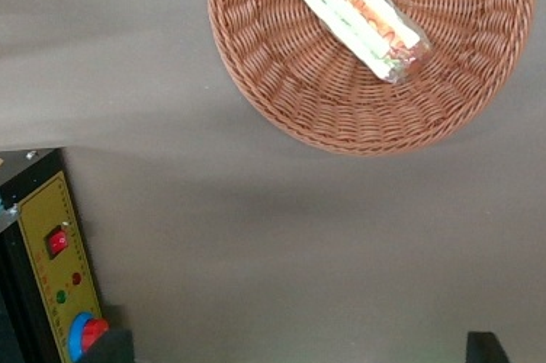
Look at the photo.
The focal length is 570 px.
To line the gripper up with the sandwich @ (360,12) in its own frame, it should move 0.026 m to the right and 0.122 m up.
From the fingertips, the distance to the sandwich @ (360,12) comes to 0.351 m.
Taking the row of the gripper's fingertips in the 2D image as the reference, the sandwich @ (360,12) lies above it.
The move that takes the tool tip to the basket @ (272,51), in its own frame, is 0.060 m to the left, 0.092 m up and 0.420 m forward.
